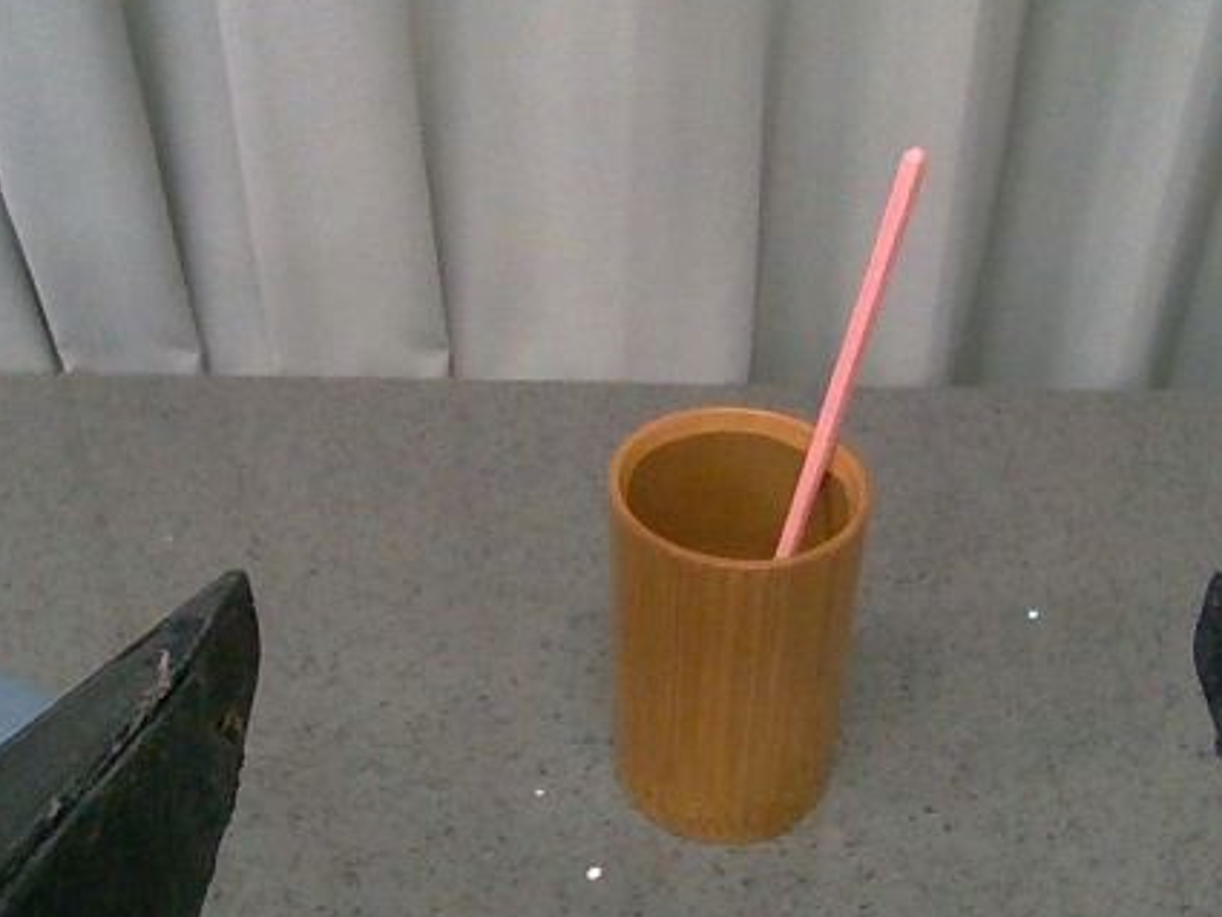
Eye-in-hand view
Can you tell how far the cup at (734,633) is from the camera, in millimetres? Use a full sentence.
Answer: The camera is separated from the cup at (734,633) by 343 millimetres.
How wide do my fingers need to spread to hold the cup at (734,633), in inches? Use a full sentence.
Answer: The true width of the cup at (734,633) is 2.9 inches.
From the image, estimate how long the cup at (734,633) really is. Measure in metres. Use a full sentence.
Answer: The true length of the cup at (734,633), not its pixel size, is 0.148 metres.
